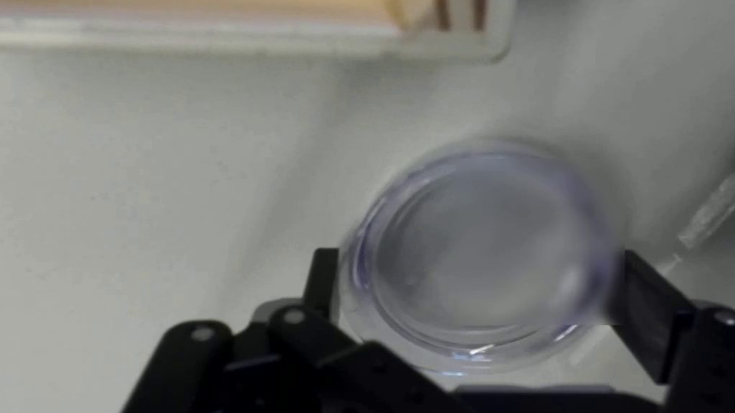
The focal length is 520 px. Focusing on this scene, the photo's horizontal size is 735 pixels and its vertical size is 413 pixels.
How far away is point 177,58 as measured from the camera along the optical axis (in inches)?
5.50

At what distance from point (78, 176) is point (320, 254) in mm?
75

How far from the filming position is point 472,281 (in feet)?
0.551

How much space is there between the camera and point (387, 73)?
0.143 metres

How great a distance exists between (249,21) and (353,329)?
11.3 cm

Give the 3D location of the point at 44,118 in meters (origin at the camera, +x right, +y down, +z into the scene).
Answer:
(-0.089, -0.024, 0.146)

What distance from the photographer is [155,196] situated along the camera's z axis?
15.8 cm

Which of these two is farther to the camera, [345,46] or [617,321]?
[617,321]

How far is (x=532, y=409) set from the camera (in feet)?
0.298

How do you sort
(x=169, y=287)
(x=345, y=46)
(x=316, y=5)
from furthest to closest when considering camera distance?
(x=169, y=287) > (x=316, y=5) > (x=345, y=46)

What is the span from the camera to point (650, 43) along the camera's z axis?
14.1 cm

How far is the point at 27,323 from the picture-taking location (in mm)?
178

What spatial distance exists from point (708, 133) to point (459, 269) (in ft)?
0.272

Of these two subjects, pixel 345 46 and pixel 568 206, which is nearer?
pixel 345 46

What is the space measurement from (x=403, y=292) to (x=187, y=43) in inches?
4.30

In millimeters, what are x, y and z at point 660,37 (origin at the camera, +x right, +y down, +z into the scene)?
(78, -45, 140)

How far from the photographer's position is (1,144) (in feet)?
0.490
